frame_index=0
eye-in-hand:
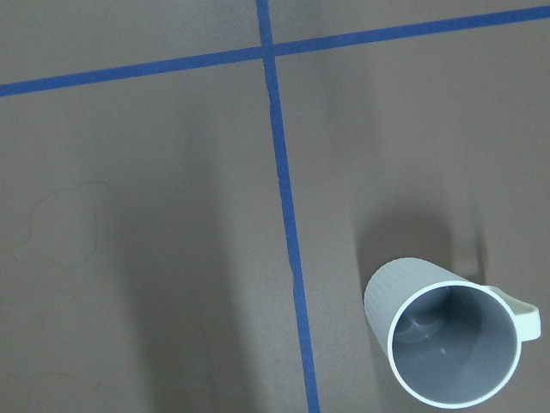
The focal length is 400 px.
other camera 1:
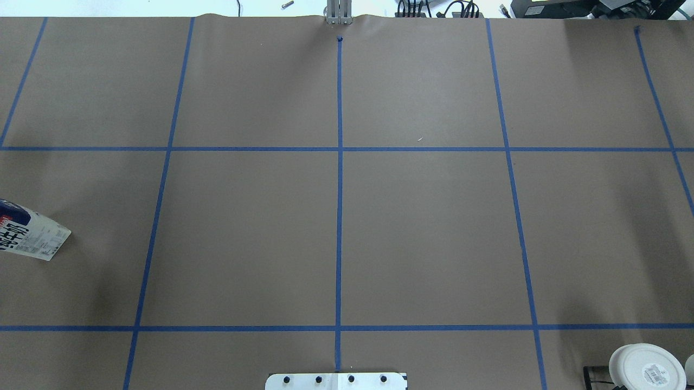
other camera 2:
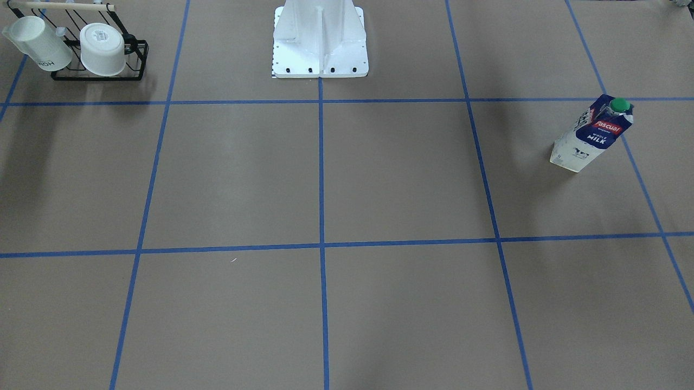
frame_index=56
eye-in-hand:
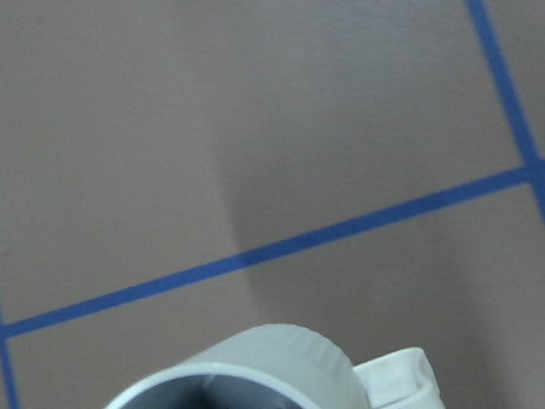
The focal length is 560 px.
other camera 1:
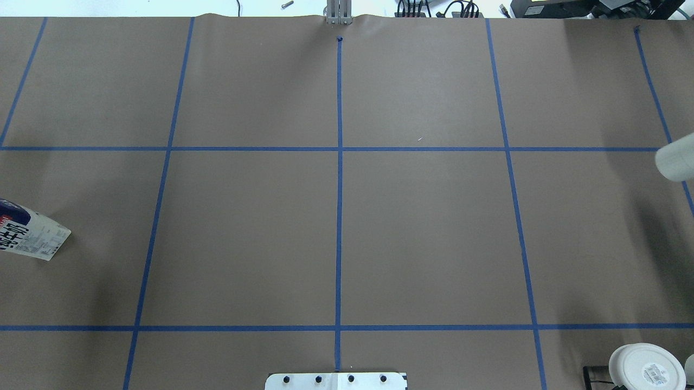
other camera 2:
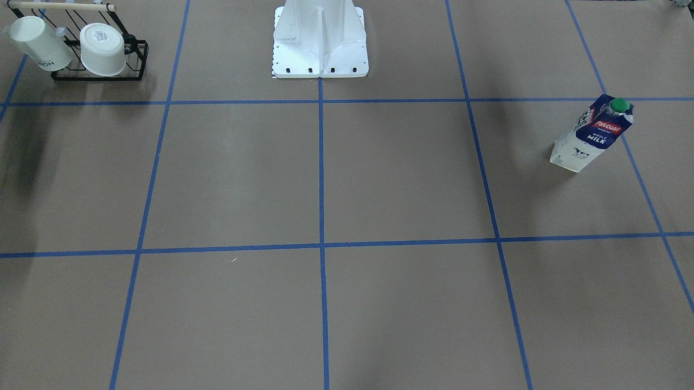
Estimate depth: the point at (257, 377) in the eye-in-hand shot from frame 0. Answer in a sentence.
Looking through the camera, the point at (257, 377) in the eye-in-hand shot from frame 0 is about 35.8 centimeters away.

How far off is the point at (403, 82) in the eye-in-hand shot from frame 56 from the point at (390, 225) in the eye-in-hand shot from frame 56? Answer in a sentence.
The direct distance between the point at (390, 225) in the eye-in-hand shot from frame 56 and the point at (403, 82) in the eye-in-hand shot from frame 56 works out to 9.1 centimeters.

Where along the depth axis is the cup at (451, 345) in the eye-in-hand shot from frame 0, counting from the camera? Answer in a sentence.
From where the picture was taken, the cup at (451, 345) in the eye-in-hand shot from frame 0 is about 32.1 centimeters away.

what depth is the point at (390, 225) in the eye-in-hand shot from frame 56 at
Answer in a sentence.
The camera depth at the point at (390, 225) in the eye-in-hand shot from frame 56 is 34.8 centimeters.

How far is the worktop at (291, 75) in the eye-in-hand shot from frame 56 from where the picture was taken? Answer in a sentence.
From the lens, the worktop at (291, 75) in the eye-in-hand shot from frame 56 is about 37.7 centimeters away.

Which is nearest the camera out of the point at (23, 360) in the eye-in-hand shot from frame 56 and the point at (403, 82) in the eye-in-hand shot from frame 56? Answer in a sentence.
Between the point at (23, 360) in the eye-in-hand shot from frame 56 and the point at (403, 82) in the eye-in-hand shot from frame 56, the one more in the foreground is the point at (403, 82) in the eye-in-hand shot from frame 56.

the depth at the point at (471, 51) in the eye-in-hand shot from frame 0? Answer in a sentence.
The camera is separated from the point at (471, 51) in the eye-in-hand shot from frame 0 by 33.8 centimeters.

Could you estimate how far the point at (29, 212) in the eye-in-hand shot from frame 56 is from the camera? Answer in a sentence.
The camera sees the point at (29, 212) in the eye-in-hand shot from frame 56 at a depth of 43.9 centimeters.

